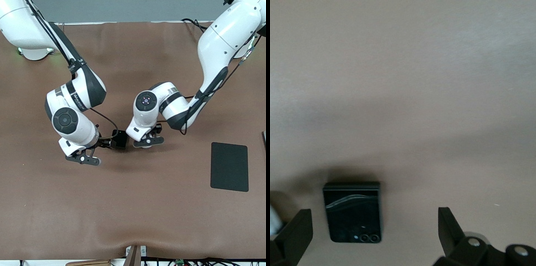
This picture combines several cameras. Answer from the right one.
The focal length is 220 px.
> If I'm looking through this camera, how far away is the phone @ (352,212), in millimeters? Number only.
258
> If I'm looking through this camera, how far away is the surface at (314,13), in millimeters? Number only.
223
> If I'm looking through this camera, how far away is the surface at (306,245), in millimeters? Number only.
136
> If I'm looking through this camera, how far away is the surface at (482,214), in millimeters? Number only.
278
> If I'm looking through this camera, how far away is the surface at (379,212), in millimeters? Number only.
258
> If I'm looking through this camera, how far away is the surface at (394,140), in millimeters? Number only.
256
